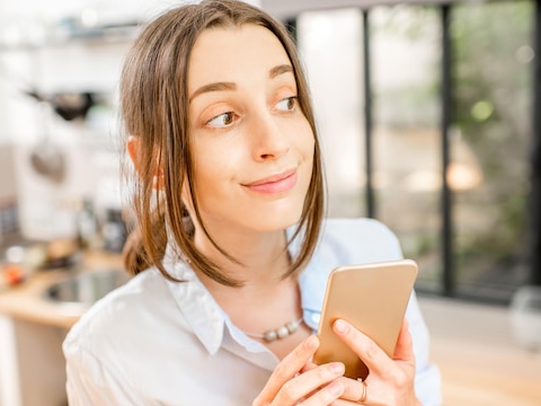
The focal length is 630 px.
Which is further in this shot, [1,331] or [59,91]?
[59,91]

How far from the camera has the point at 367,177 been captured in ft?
8.16

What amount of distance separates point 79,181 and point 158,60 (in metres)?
2.54

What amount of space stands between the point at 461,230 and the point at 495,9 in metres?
0.83

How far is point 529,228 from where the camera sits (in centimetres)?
227

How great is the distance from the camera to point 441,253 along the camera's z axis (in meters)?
2.46

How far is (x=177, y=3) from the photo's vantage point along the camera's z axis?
0.91 m

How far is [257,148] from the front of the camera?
0.77 meters

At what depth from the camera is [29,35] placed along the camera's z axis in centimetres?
305

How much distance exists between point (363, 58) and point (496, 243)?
88cm

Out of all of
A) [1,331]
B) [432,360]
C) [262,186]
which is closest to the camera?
[262,186]

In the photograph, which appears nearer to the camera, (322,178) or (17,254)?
(322,178)

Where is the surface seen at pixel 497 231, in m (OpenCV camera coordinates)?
(0.87, 0.11, 2.43)

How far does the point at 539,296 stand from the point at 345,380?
1702 mm

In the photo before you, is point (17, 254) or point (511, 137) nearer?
point (511, 137)

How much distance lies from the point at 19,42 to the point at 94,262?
1.13 m

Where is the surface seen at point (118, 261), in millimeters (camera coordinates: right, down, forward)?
(-705, 270, 2930)

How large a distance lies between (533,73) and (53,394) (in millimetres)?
2241

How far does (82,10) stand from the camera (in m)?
2.84

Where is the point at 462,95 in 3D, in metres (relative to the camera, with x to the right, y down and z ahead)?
(0.71, -0.40, 2.35)

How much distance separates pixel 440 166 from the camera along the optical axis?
7.78ft

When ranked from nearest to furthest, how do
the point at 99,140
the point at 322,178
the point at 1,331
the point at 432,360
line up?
the point at 322,178 < the point at 432,360 < the point at 1,331 < the point at 99,140

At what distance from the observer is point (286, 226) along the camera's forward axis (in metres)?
0.80
